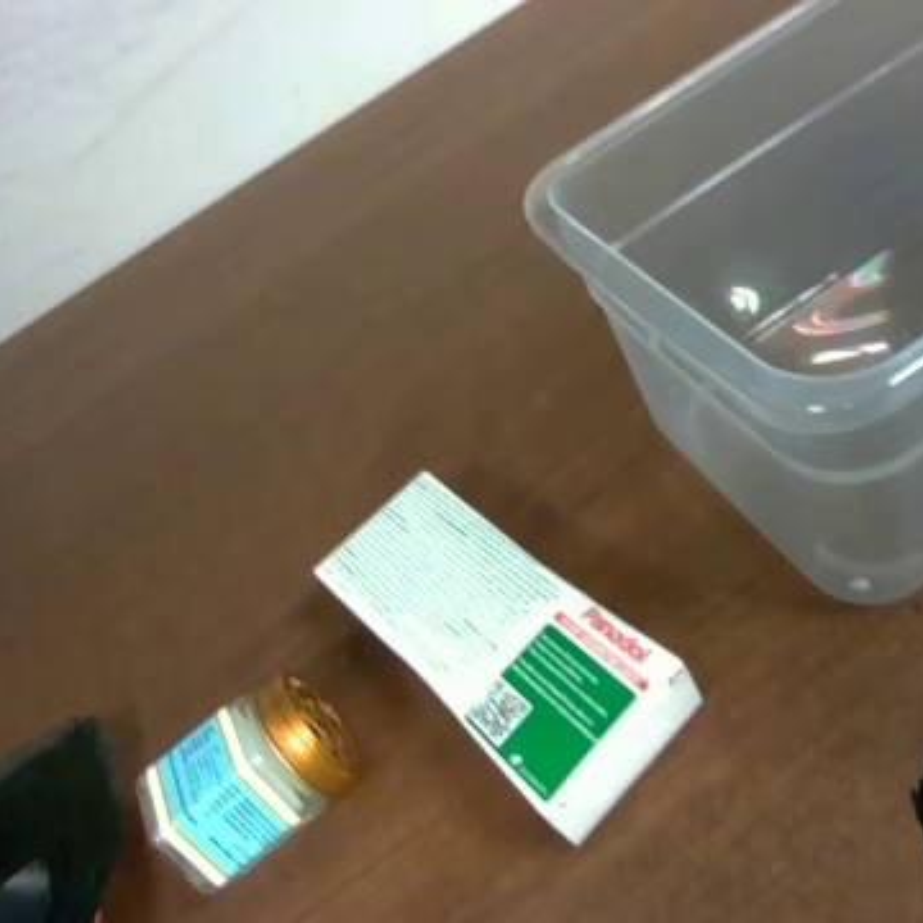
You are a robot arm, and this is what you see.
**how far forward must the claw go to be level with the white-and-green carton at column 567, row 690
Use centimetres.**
Approx. 9.5 centimetres.

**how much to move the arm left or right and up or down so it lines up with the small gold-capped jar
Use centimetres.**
Left 7.2 centimetres, then down 10.0 centimetres.

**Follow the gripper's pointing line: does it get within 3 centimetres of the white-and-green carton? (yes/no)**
No.

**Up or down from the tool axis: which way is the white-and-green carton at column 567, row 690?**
Down.

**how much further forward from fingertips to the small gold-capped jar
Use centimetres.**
Approx. 9.4 centimetres.

